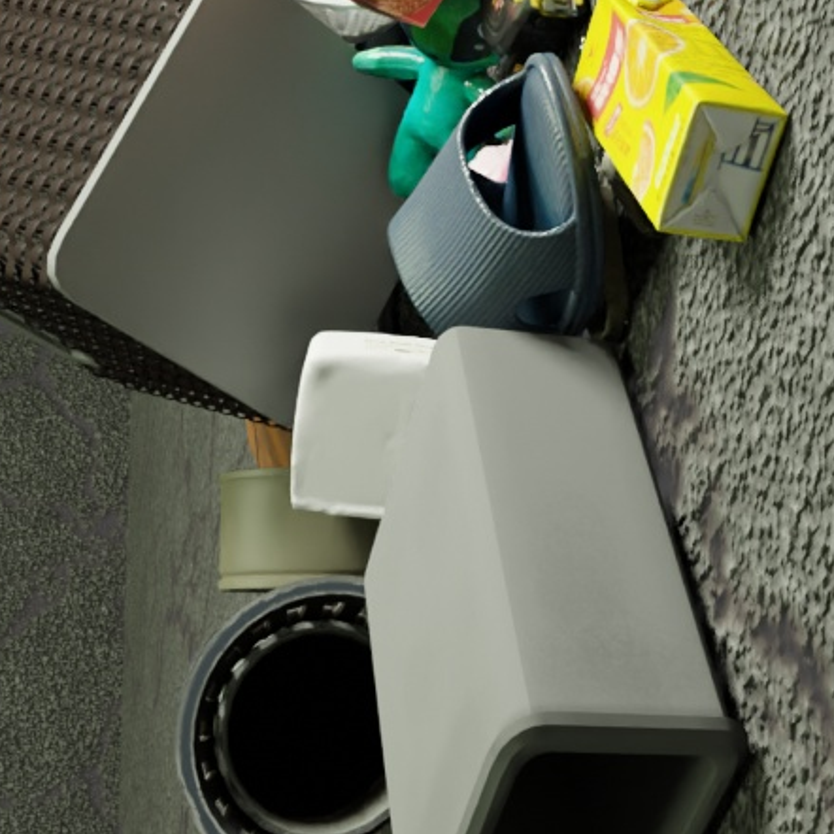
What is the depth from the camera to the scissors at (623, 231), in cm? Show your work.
Edge pixels: (604, 147), (602, 343)
True size across the view ≈ 9.3 cm
Apparent size = sqrt((604 - 602)^2 + (343 - 147)^2) = 196 px
Focal length ≈ 1730 px
Distance from the camera = focal length * true size / apparent size = 1730 * 9.3 / 196 = 82.1 cm
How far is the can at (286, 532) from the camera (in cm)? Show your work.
Edge pixels: (218, 530), (376, 530)
True size across the view ≈ 10.1 cm
Apparent size = 376 - 218 = 158 px
Distance from the camera = focal length * true size / apparent size = 1730 * 10.1 / 158 = 110.6 cm
